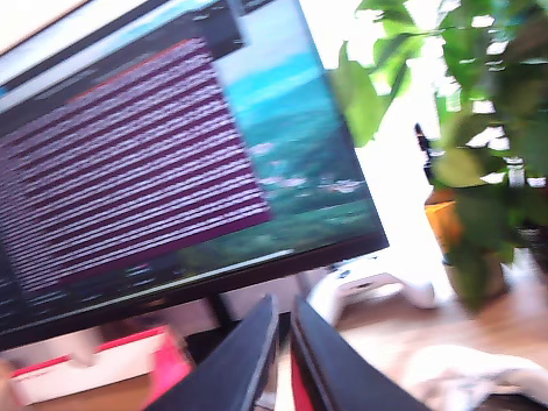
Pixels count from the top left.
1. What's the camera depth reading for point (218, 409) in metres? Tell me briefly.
0.080 metres, roughly.
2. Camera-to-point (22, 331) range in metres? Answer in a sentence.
I'd estimate 0.669 metres.
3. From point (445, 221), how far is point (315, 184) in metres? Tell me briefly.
About 0.142 metres.
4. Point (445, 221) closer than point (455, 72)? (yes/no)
No.
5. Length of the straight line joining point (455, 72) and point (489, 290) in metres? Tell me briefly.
0.225 metres
